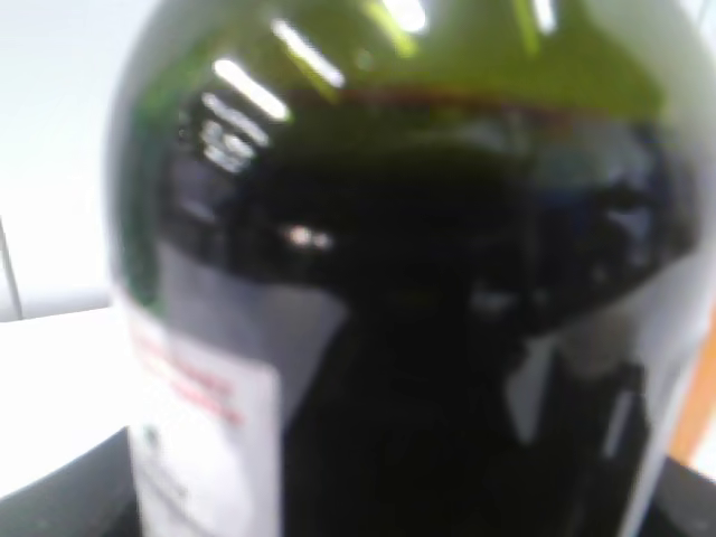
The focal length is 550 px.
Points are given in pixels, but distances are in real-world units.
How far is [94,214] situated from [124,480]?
220 mm

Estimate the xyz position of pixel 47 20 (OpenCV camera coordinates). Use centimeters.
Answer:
(-12.6, -9.3, 22.1)

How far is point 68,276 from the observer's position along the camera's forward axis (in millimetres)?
273

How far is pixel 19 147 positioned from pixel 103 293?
81 mm

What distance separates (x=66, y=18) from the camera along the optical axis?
0.223 meters

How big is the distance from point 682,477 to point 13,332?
0.277 m

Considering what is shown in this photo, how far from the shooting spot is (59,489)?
0.070 meters

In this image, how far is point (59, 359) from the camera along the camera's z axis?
24.5 centimetres

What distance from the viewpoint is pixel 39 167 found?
24.7 cm

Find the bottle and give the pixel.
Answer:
(392, 281)

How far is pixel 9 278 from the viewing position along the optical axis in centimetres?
26.8

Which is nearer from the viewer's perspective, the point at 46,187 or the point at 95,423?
the point at 95,423

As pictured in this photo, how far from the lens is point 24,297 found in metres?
0.271

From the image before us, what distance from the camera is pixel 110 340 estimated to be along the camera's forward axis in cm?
25.8

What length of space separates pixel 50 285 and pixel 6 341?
0.032 m

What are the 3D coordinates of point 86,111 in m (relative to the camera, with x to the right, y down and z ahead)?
(-0.120, -0.061, 0.242)

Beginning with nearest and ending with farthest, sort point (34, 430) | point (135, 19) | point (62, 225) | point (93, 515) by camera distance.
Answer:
point (93, 515)
point (34, 430)
point (135, 19)
point (62, 225)

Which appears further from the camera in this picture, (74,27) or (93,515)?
(74,27)
